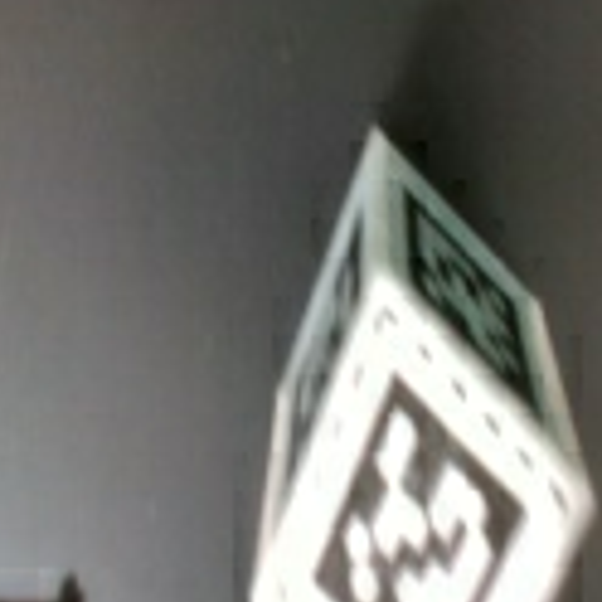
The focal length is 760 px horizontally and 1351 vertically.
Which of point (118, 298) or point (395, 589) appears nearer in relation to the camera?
point (395, 589)

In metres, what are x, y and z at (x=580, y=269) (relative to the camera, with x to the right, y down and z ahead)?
(0.043, -0.003, 0.116)

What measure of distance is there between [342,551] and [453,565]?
0.046 ft

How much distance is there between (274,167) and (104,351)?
33 millimetres

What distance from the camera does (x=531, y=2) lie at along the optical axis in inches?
4.25

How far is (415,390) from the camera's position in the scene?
9.0 centimetres

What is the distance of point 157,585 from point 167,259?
0.034 meters

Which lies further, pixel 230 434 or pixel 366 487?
pixel 230 434

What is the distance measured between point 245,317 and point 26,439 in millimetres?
39

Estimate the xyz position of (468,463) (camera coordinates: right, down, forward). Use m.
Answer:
(0.020, 0.011, 0.092)

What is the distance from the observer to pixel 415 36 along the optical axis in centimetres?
11.1

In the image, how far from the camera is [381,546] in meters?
0.095

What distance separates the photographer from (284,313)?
12.3 centimetres

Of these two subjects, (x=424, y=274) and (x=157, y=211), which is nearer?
(x=424, y=274)

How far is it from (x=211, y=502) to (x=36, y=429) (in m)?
0.029

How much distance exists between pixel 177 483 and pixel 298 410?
0.033 m

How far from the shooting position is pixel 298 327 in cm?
12.3

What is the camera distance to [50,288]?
12.5 cm

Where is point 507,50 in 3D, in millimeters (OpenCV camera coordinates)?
(30, -21, 110)

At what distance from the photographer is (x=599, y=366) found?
0.119m

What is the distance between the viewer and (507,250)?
0.116 meters
